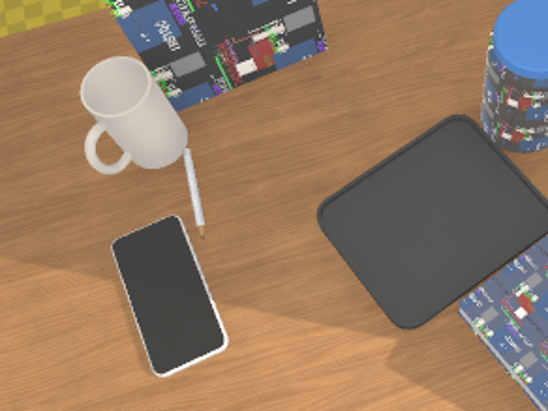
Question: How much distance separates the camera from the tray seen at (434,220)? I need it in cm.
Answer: Around 67.7 cm.

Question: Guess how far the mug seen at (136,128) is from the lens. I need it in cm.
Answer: 70.9 cm from the camera.

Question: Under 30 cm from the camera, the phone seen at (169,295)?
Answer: No

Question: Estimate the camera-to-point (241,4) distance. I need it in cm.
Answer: I'd estimate 70.1 cm.

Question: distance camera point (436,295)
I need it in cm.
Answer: 64.3 cm.

